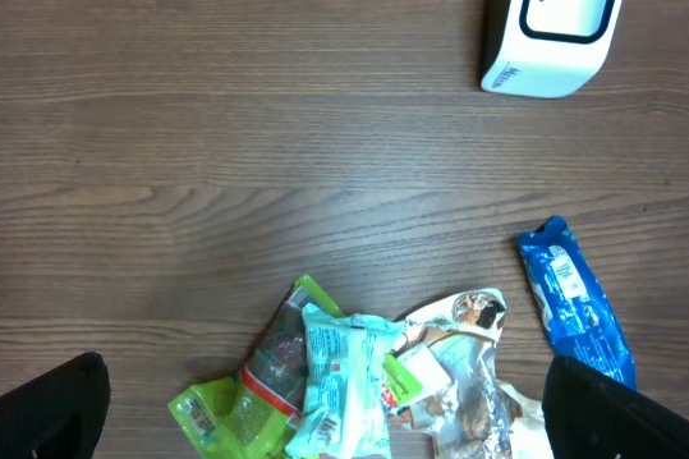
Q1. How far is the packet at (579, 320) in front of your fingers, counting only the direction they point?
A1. 22.0 centimeters ahead.

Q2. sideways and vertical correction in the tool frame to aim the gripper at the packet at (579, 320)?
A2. Go 22.6 centimeters right and 15.6 centimeters down.

